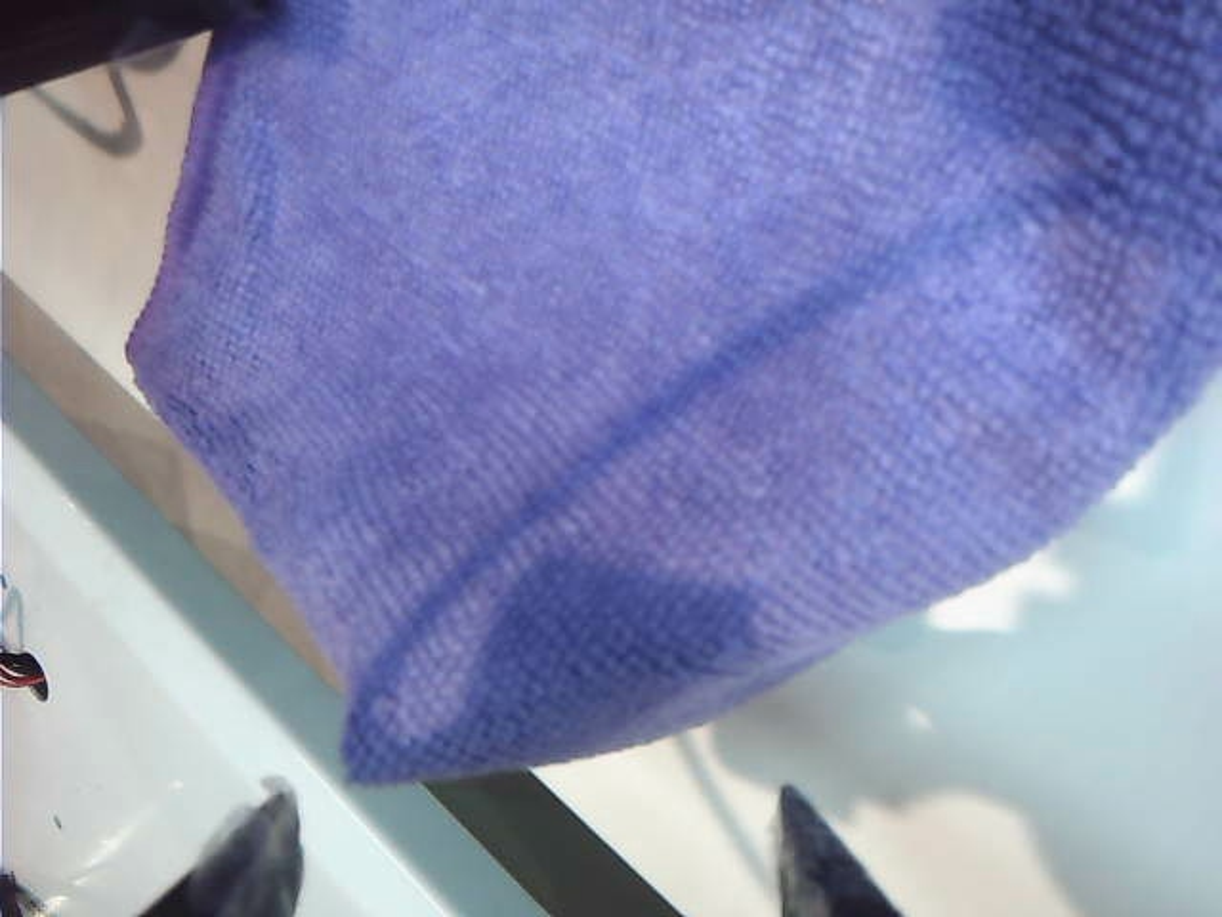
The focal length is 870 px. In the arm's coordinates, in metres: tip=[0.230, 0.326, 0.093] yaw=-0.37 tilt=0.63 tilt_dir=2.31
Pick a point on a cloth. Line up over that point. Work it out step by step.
Cloth: at (650, 365)
Where the gripper would land: (650, 701)
Error right in the picture ≈ -0.016 m
Error up in the picture ≈ 0.040 m
Picture right, in the arm's axes = (cos(yaw), sin(yaw)) = (cos(-0.37), sin(-0.37)) = (0.932, -0.362)
Picture up, in the arm's axes = (-sin(yaw), cos(yaw)) = (0.362, 0.932)
Move = error right × picture right + error up × picture up = -0.016 × (0.932, -0.362) + 0.040 × (0.362, 0.932) = (0.000, 0.043) m
New position = tip + move = (0.230, 0.326) + (0.000, 0.043) = (0.230, 0.369) m
Distance to move = √(0.000² + 0.043²) = 0.043 m
Lined up before the move (within 0.02 m)? 0.043 ≥ 0.02, so no
